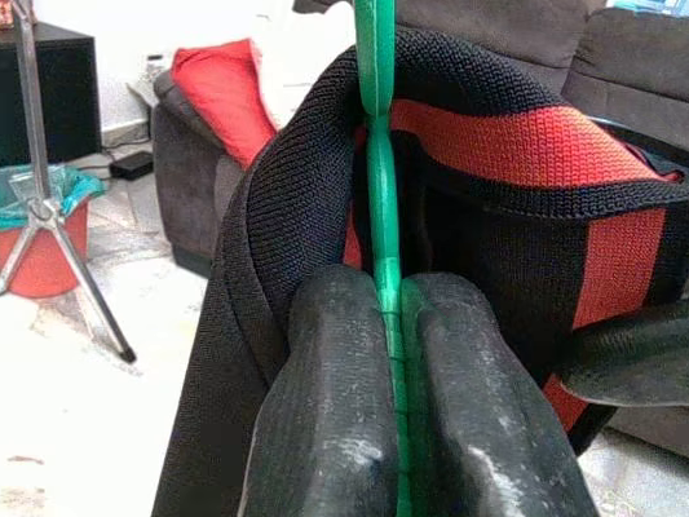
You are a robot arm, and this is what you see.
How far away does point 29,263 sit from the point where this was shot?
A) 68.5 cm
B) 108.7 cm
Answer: B)
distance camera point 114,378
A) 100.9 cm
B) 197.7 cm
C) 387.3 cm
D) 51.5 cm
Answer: A)
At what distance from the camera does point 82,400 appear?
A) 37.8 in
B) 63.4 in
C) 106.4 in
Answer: A)
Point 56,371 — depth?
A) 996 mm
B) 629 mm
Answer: A)
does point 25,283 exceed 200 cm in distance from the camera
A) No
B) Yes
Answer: A)
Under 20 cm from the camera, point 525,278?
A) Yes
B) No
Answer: A)
